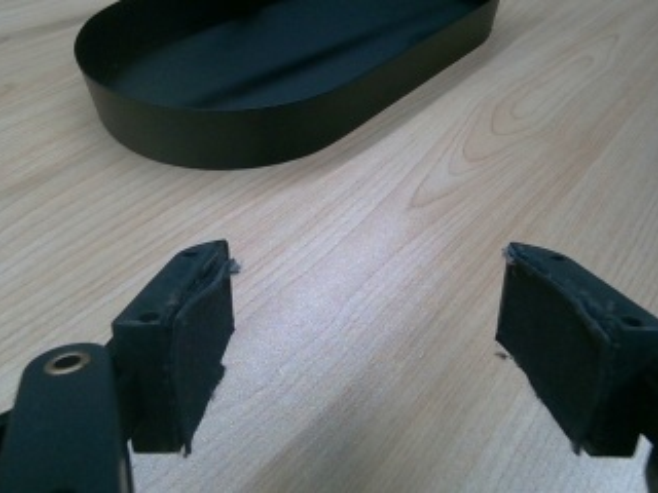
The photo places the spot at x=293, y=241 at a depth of 182 millimetres.
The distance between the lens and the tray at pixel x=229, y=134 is 194 millimetres.
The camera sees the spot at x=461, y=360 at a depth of 150 millimetres.
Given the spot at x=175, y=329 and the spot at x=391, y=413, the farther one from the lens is the spot at x=391, y=413.
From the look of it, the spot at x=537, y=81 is 273 millimetres from the camera.
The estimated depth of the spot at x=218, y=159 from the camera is 203 millimetres.
